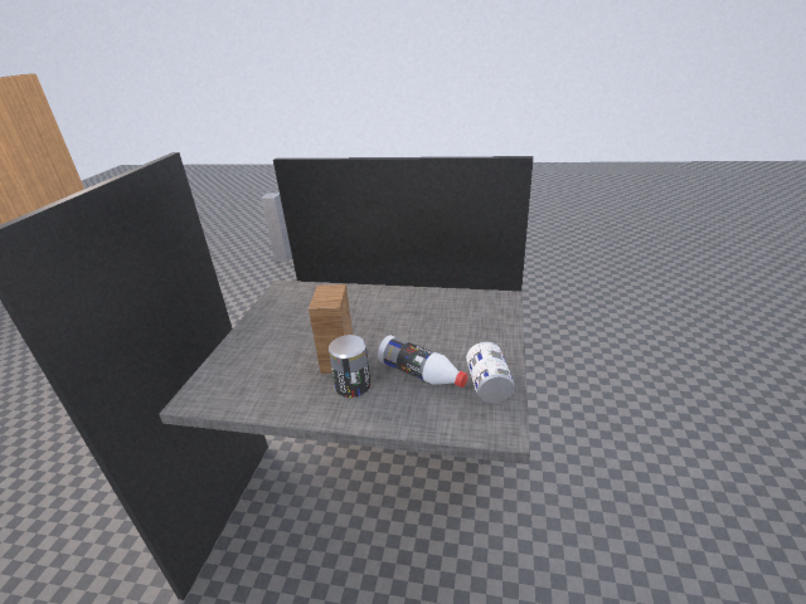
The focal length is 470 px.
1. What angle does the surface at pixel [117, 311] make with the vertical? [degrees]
0 deg
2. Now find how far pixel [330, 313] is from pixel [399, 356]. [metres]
0.169 meters
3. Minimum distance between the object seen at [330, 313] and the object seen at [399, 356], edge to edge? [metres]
0.063 meters
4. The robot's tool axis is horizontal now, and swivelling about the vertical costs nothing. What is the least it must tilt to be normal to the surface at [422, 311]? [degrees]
90 deg
